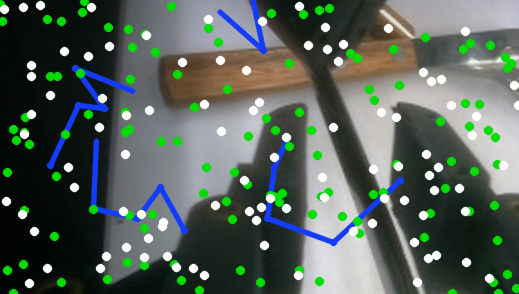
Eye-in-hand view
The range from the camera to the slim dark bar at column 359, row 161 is 9.5 cm.
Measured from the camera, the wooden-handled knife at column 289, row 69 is 14.8 cm away.
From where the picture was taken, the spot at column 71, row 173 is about 19.0 cm away.
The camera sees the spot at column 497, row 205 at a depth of 6.7 cm.
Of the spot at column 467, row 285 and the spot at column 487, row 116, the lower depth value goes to the spot at column 467, row 285.
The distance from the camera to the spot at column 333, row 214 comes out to 15.8 cm.
